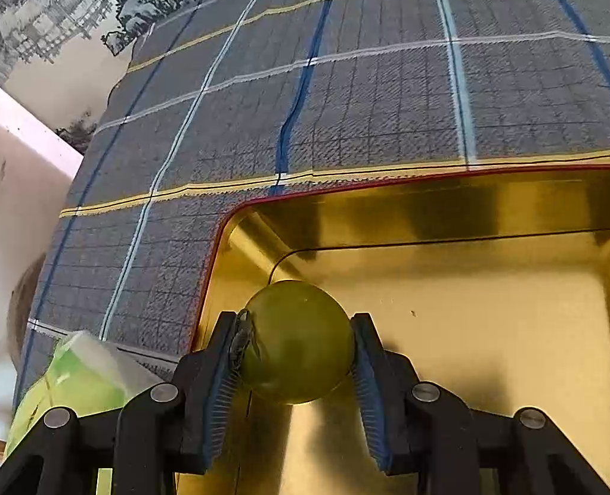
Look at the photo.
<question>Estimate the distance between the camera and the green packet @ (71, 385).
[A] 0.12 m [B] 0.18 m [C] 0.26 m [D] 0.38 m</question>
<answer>A</answer>
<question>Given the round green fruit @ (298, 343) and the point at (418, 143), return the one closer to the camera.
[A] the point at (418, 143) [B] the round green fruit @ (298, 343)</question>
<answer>B</answer>
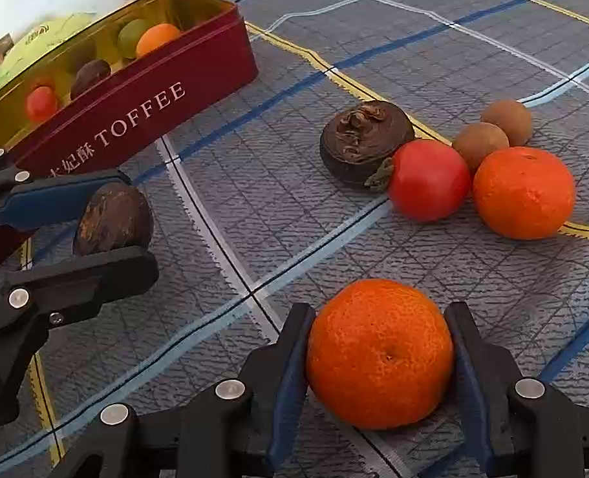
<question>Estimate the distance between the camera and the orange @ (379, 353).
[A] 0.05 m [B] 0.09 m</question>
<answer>B</answer>
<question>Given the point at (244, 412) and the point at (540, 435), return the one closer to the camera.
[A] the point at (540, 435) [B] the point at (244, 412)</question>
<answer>A</answer>
